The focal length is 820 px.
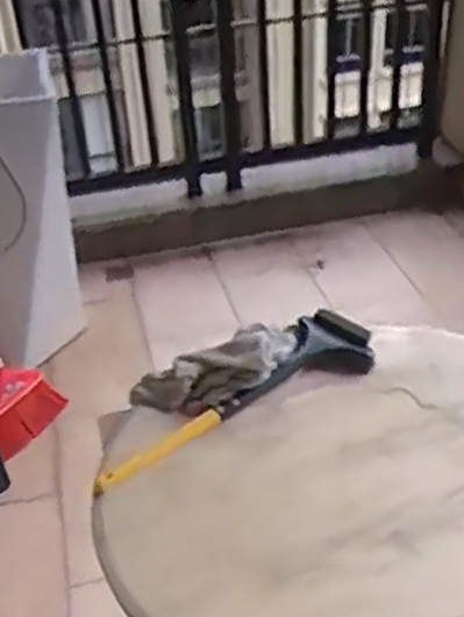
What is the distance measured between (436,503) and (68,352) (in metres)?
1.917

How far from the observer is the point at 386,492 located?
0.999 meters

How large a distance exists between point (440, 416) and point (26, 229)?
1618mm

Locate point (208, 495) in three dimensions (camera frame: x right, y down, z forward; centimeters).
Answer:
(-2.9, 23.4, 100.5)

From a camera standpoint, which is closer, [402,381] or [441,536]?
[441,536]

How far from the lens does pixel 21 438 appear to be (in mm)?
2354

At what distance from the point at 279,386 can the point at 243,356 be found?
0.302 feet

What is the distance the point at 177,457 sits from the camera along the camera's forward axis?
3.544ft

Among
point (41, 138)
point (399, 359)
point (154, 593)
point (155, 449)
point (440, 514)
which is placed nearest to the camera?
point (154, 593)

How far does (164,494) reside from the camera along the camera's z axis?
101.1cm

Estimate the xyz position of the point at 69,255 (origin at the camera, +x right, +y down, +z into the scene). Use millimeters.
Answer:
(-515, -167, 2599)

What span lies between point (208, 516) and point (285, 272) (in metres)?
2.028

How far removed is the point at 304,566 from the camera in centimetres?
90.8

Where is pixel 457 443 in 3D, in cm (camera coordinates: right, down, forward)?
(29.6, 17.8, 106.9)

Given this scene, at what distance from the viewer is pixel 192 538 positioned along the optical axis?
94.5 centimetres

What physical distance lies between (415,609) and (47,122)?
1.719 metres

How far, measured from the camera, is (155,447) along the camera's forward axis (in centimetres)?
108.9

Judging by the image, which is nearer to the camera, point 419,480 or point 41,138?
point 419,480

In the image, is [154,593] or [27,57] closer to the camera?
[154,593]

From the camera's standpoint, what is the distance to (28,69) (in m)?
2.395

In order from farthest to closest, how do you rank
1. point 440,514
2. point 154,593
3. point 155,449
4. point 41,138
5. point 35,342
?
1. point 35,342
2. point 41,138
3. point 155,449
4. point 440,514
5. point 154,593

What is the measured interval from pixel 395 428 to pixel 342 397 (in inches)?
3.60

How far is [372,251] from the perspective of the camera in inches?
115.79
